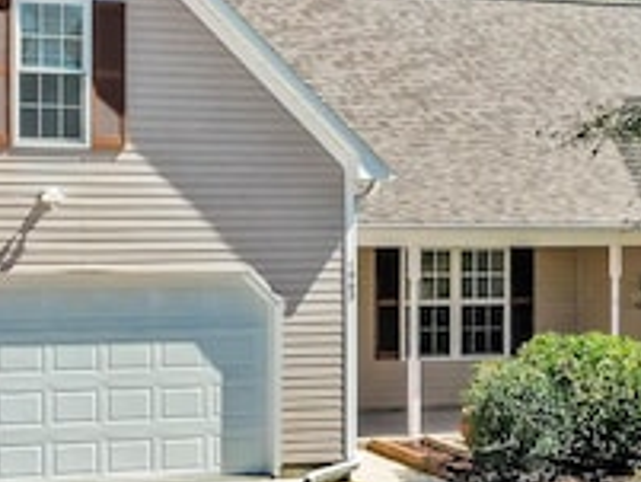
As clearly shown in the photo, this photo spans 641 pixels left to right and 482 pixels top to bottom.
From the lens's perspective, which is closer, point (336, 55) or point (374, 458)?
point (374, 458)

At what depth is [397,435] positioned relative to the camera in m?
19.3

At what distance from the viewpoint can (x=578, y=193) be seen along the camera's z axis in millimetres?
20403

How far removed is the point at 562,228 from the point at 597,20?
5949mm

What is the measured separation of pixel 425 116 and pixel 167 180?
242 inches

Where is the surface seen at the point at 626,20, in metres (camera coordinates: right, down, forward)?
(4.84, -3.47, 24.74)

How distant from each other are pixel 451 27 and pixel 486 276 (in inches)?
162

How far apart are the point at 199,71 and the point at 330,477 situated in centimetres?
442

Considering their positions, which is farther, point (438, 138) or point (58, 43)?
point (438, 138)

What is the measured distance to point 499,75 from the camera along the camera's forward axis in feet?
73.4

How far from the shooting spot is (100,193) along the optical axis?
15608 millimetres

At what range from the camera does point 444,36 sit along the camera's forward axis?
75.3 ft

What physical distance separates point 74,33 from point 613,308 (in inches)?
315

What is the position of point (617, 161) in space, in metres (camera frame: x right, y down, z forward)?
(4.08, -1.09, 21.49)

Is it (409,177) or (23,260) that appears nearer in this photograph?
(23,260)

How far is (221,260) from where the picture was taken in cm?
1613

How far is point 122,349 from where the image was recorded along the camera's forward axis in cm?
1590

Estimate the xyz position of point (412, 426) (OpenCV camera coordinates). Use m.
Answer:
(1.13, 2.26, 19.04)

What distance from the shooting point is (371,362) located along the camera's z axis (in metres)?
20.8

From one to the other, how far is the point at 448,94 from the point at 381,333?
3.50 metres

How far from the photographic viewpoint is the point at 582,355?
17.1 metres
